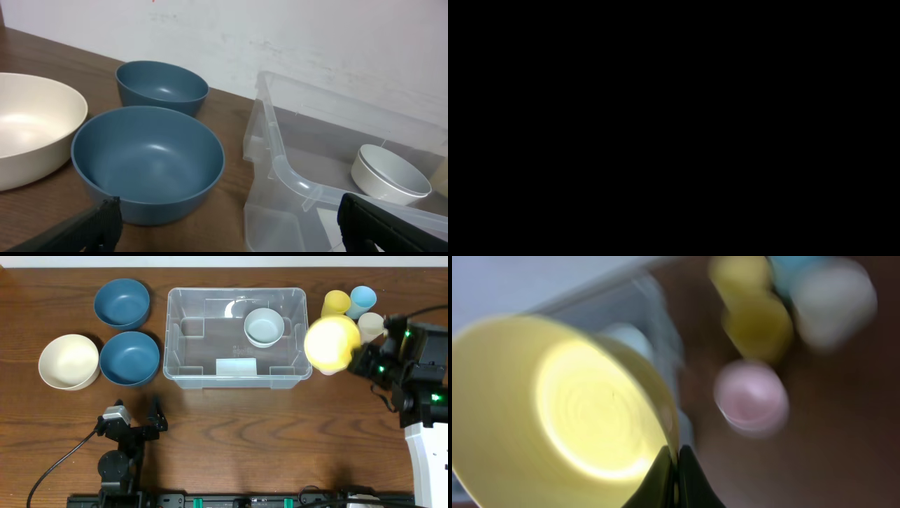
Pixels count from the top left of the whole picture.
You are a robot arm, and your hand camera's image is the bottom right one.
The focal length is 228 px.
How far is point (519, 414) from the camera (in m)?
0.13
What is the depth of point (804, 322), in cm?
28.6
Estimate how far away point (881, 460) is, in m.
0.27
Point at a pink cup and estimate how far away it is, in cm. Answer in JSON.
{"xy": [752, 397], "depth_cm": 32.3}
